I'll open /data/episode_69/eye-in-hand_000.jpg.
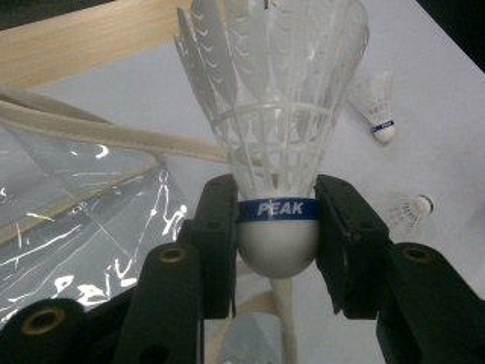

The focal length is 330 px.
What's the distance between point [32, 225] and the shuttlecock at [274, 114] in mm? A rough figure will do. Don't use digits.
Two hundred ninety-four millimetres
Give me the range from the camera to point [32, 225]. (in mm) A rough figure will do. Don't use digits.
Two hundred ninety-one millimetres
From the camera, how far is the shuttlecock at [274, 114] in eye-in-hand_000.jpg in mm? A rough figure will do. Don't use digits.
Seventy-seven millimetres
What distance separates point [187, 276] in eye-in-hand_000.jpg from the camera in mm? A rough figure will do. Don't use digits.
Sixty-four millimetres
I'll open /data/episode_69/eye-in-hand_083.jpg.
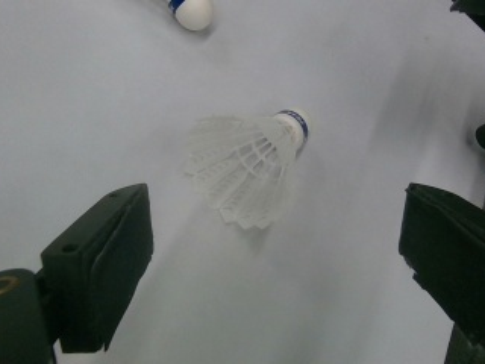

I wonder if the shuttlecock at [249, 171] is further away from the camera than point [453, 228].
Yes
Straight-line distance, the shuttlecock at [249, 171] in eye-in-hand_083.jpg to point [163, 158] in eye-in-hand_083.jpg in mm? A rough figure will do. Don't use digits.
Fifty-two millimetres
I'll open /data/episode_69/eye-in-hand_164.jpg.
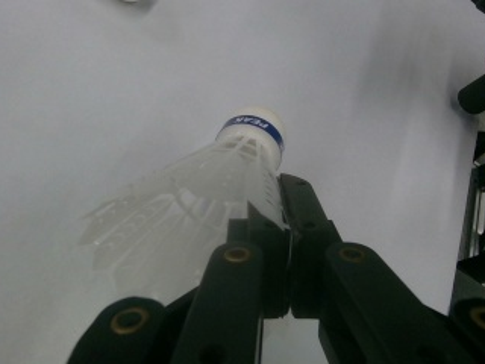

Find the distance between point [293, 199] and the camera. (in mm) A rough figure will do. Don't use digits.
Ninety-seven millimetres
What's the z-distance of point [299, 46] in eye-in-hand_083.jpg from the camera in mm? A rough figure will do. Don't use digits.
Two hundred fifty-one millimetres
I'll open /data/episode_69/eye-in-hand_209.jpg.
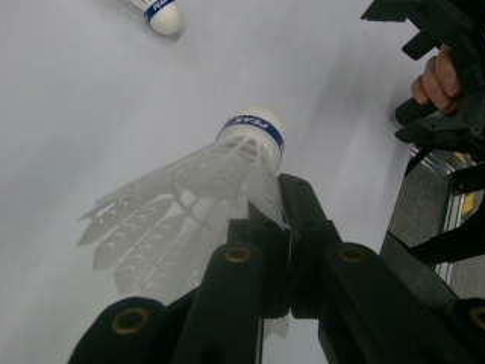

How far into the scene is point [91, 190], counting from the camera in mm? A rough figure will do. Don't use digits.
Two hundred thirteen millimetres
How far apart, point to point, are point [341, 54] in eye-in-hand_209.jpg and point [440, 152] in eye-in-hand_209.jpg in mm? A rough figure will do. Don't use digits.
One thousand three hundred ninety-seven millimetres
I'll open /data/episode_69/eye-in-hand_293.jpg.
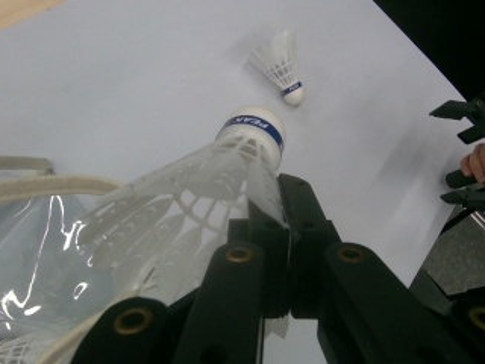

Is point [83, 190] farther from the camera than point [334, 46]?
No
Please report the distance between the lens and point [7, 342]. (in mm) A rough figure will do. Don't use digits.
Two hundred fifty millimetres
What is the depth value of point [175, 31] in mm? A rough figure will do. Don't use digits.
Three hundred eighty-two millimetres
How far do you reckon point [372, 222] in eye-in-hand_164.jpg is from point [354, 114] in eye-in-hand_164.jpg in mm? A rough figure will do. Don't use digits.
Seventy-four millimetres
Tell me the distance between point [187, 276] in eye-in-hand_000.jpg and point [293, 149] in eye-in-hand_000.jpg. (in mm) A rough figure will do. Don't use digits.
Thirty-nine millimetres
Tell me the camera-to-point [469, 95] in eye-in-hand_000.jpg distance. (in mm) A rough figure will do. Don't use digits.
Four hundred eighty-five millimetres
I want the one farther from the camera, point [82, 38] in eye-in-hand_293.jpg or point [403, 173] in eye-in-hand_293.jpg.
Point [403, 173] in eye-in-hand_293.jpg
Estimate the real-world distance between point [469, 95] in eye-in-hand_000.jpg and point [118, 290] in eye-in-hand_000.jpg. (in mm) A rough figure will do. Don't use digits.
Five hundred thirty-seven millimetres
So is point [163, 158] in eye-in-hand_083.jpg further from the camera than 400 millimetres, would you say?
No
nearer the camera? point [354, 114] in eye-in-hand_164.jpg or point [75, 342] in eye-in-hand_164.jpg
Point [75, 342] in eye-in-hand_164.jpg
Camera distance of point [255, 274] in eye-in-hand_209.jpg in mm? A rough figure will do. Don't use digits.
Sixty-six millimetres
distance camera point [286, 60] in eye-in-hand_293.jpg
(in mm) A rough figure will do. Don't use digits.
Three hundred seventy-three millimetres
